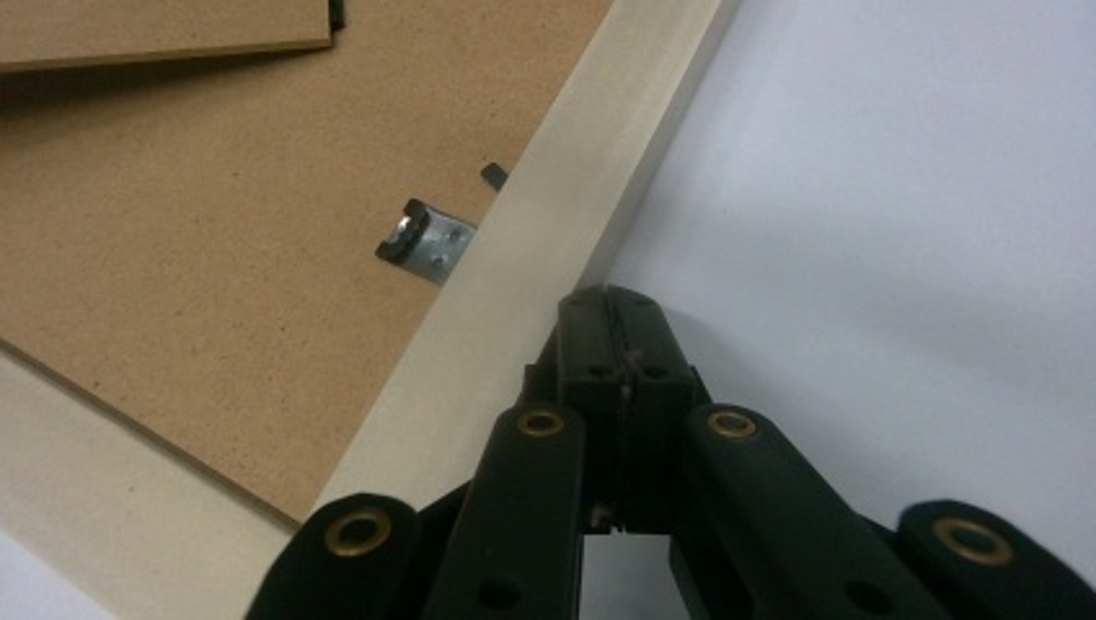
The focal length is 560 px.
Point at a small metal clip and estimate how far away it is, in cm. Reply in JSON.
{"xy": [427, 241], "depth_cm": 10.4}
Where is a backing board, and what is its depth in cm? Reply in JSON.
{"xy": [221, 244], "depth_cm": 12.4}
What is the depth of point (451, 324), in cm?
9.4
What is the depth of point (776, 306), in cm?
11.6
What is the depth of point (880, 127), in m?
0.129
